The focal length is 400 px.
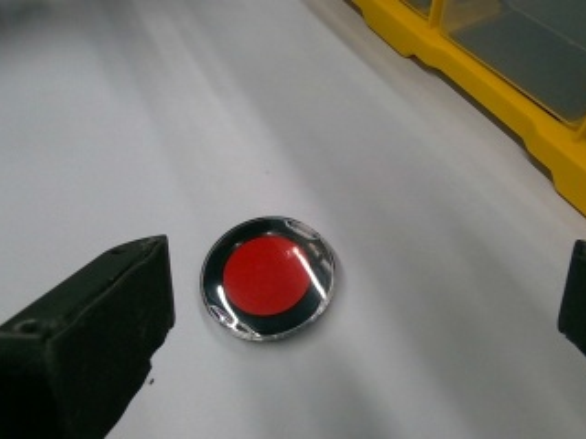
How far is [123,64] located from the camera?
0.965 feet

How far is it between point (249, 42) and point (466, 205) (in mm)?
199

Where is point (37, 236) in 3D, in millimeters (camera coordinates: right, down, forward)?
(-132, 9, 216)

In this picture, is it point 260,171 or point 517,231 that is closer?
point 517,231

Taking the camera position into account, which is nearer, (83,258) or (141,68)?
(83,258)

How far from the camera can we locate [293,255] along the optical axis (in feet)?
0.631

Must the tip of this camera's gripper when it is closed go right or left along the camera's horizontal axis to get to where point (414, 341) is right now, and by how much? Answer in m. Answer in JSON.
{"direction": "right", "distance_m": 0.035}

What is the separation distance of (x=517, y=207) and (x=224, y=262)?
15.4cm

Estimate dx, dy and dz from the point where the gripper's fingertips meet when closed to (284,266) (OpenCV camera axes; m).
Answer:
(-0.022, 0.014, 0.078)

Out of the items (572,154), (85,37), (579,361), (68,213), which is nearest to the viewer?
(579,361)

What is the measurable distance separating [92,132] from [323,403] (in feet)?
0.693

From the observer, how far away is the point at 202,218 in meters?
0.214

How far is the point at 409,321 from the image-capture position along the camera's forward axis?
0.174 metres

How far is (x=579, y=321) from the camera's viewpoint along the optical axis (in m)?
0.071

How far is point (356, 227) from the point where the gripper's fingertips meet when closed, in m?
0.094

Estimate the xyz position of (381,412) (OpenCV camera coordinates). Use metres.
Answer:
(0.035, 0.077, 0.155)

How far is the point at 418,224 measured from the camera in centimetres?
20.1

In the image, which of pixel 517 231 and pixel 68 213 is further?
pixel 68 213

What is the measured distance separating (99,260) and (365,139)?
0.604 feet

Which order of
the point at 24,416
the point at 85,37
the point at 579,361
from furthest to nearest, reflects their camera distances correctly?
the point at 85,37, the point at 579,361, the point at 24,416

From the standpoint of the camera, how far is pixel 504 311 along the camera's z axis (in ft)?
0.565

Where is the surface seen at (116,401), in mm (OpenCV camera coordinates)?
(-31, 32, 73)

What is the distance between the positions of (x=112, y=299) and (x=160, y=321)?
0.018 m

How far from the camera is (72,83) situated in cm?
28.6

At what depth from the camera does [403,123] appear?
24.2cm

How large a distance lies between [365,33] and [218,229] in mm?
195

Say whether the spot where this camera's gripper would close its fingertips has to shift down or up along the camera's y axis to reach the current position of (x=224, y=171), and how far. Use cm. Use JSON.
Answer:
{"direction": "up", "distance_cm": 3.6}
